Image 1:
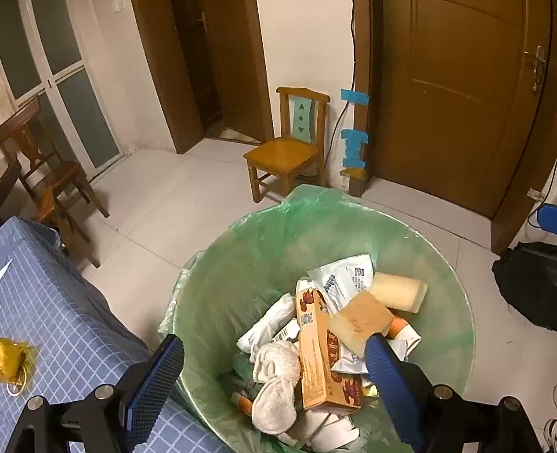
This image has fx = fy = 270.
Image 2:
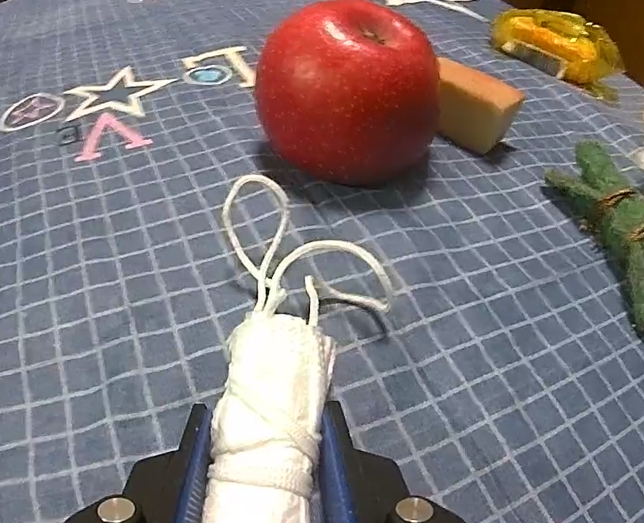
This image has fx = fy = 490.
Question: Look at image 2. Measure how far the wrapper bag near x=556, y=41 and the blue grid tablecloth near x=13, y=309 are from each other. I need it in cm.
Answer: 38.9 cm.

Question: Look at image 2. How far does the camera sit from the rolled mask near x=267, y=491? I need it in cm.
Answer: 9.3 cm.

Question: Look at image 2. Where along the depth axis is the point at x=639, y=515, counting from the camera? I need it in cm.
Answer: 10.8 cm.

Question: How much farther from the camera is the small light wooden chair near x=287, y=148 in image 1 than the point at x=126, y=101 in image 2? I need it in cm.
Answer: 95.5 cm.

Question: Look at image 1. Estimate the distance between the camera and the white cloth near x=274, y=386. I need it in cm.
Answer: 20.6 cm.

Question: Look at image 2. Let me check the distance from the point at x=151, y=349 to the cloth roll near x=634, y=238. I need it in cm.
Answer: 18.6 cm.

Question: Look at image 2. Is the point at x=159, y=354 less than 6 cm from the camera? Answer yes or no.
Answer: No.

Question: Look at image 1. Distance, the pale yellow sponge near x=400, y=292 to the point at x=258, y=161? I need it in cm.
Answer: 101.3 cm.

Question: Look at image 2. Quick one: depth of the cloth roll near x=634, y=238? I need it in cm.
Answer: 16.9 cm.

